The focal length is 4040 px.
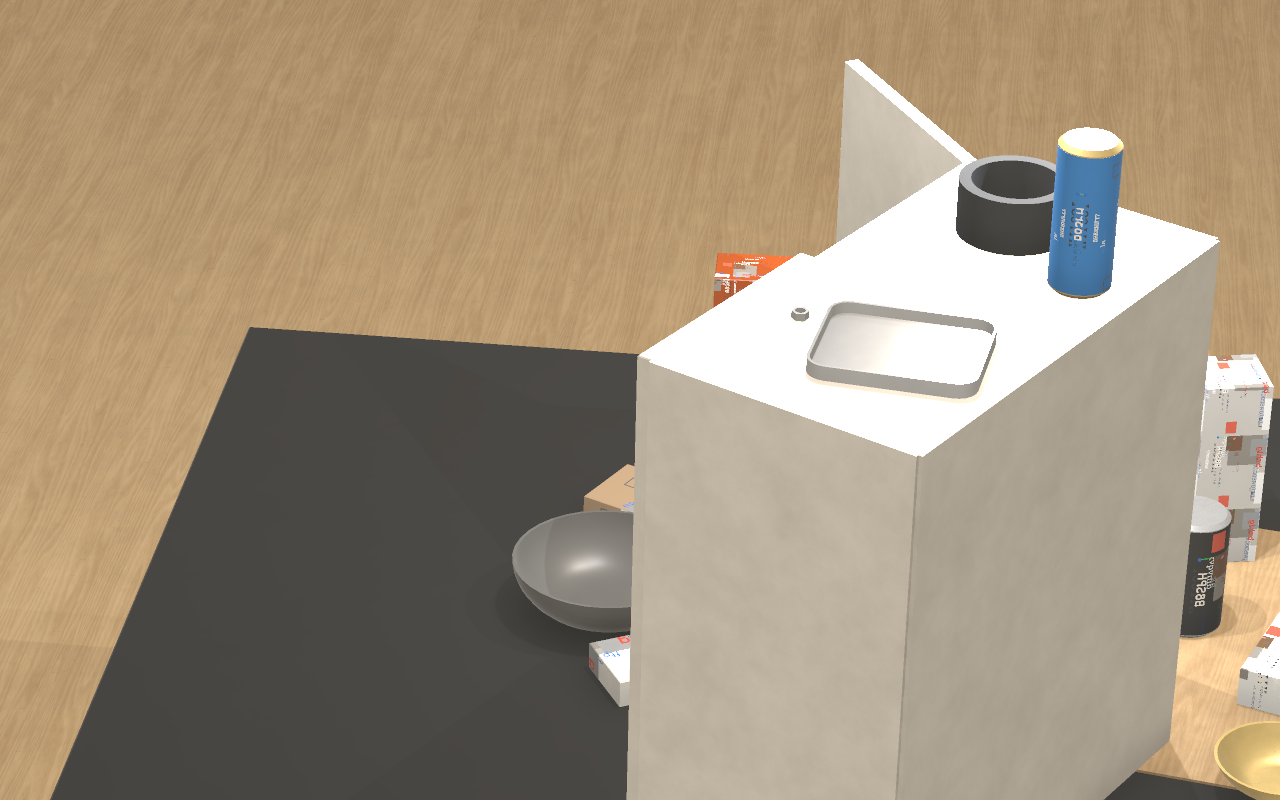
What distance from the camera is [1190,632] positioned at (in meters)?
3.809

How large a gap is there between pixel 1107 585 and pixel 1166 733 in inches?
10.42

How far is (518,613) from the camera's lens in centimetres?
383.4

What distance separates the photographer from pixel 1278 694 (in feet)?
12.108

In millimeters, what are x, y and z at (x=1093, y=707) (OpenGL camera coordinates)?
(393, -266, -3493)

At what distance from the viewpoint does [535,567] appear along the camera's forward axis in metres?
3.860

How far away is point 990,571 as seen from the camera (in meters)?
3.239

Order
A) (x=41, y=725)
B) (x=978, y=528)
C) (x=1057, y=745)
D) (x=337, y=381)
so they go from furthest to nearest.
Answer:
(x=41, y=725) > (x=337, y=381) > (x=1057, y=745) > (x=978, y=528)

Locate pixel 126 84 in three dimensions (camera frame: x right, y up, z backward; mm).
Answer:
(-832, 511, -6540)

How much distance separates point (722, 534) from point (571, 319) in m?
2.632

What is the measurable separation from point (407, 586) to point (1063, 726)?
28.67 inches

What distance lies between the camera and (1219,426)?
12.683ft

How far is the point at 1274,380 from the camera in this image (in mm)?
5726

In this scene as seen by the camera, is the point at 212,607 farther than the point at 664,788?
Yes

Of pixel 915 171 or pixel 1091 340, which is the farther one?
pixel 915 171

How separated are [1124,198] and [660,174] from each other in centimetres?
72.0

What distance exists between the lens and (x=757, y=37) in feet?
22.195
